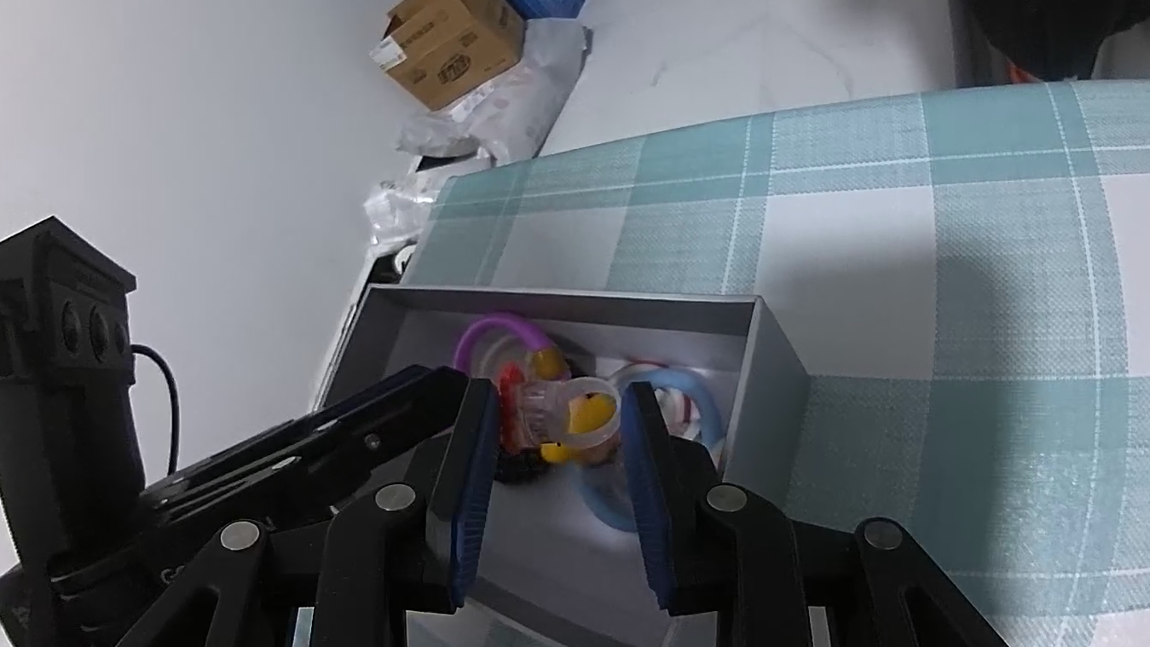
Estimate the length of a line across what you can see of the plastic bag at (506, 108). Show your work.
Actual size ~ 39.1 cm
Opposite edges: (447, 156), (585, 45)
Apparent size = sqrt((585 - 447)**2 + (156 - 45)**2) = 177 px
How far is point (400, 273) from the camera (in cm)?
106.9
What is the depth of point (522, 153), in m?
1.016
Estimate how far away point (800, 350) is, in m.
0.167
